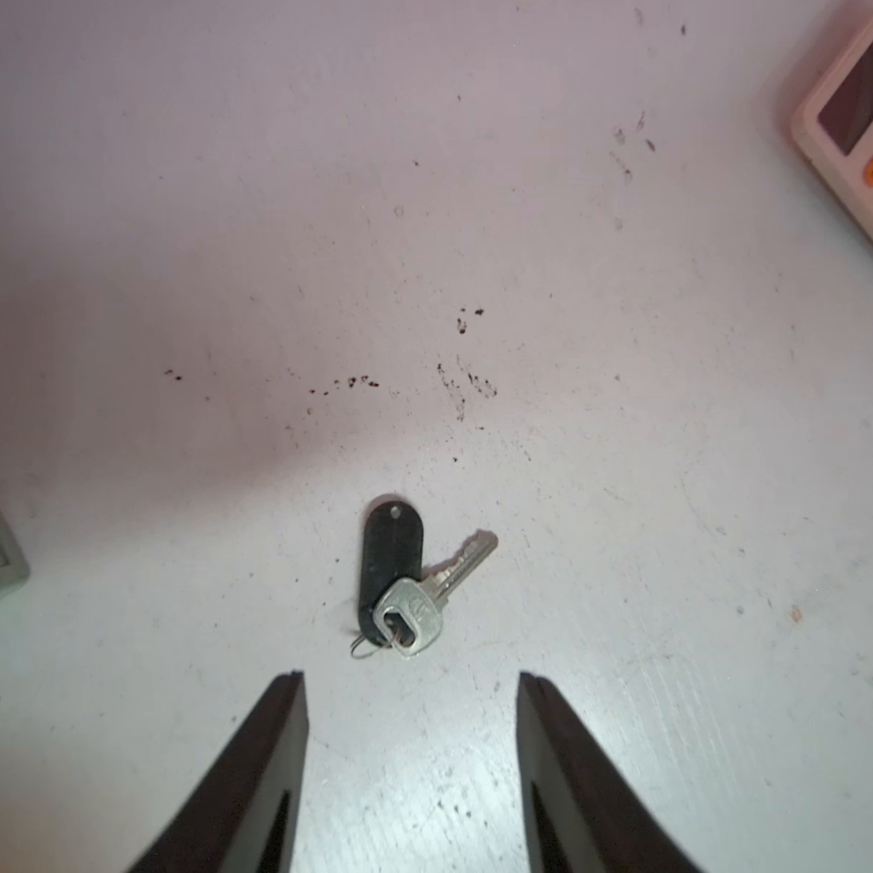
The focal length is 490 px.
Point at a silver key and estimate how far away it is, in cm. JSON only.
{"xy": [412, 602], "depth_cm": 17.8}
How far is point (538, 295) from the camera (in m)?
0.199
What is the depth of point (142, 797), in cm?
16.4
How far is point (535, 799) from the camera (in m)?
0.084
